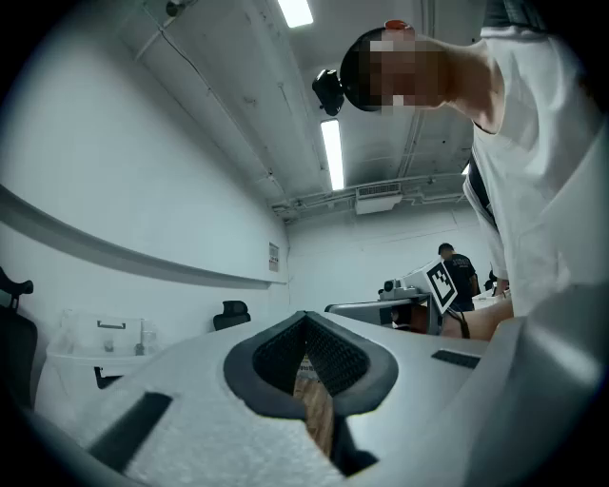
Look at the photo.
The photo places the surface at 195,181 at a depth of 1.3 m.
The distance between the camera and the surface at 406,165 comes out to 2.1 m.
Of the surface at 356,212 and the surface at 251,221, the one in front from the camera's view is the surface at 251,221.
